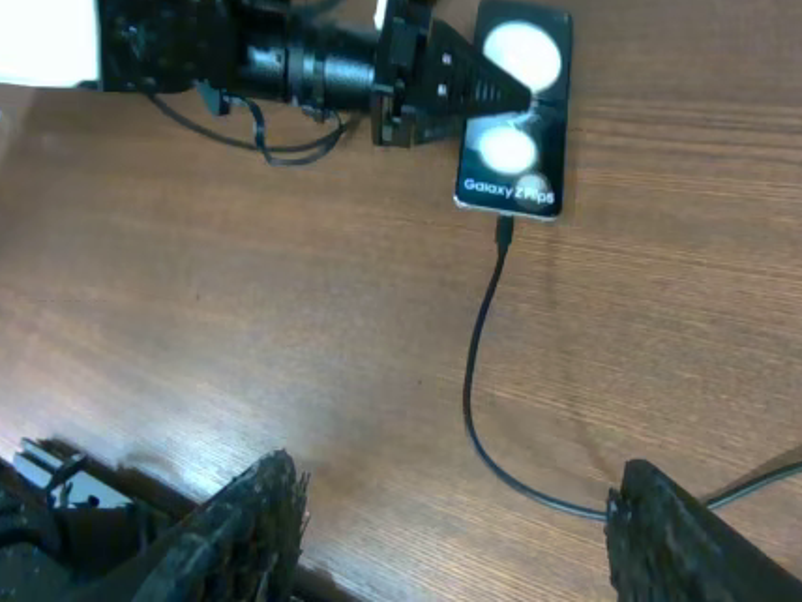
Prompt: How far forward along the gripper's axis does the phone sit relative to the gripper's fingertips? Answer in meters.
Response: 0.339

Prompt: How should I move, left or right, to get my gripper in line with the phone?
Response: right

